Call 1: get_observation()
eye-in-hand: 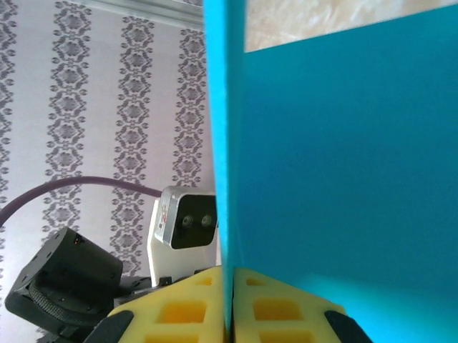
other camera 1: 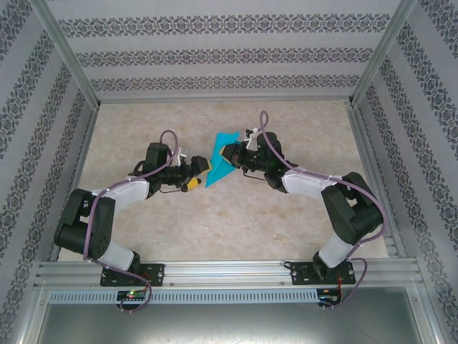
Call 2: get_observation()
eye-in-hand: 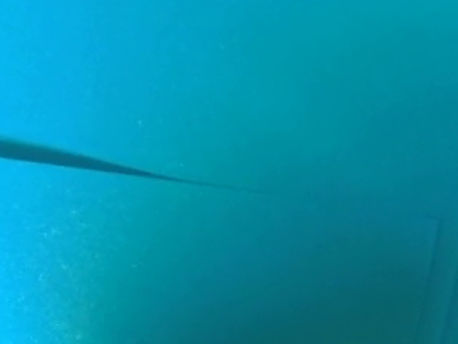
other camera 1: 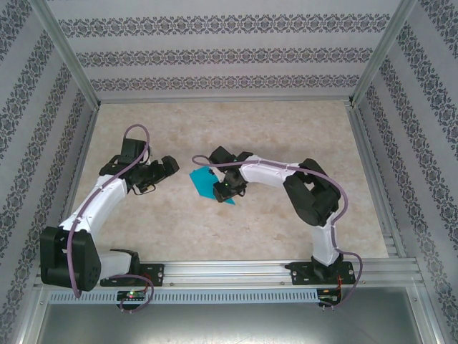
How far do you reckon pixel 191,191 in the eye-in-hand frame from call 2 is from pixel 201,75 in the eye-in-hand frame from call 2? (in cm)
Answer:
1.6 cm
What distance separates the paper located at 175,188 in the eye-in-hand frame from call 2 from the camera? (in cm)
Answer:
8.6 cm
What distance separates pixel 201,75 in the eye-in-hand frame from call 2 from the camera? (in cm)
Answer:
8.3 cm
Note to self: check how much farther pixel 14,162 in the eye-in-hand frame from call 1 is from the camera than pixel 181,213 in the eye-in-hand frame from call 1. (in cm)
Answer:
37.0 cm
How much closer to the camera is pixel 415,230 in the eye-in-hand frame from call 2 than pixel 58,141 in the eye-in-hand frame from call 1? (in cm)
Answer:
51.6 cm
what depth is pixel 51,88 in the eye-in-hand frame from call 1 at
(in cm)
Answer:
59.2 cm
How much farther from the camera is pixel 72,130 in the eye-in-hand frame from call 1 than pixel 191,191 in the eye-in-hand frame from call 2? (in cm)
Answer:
52.0 cm
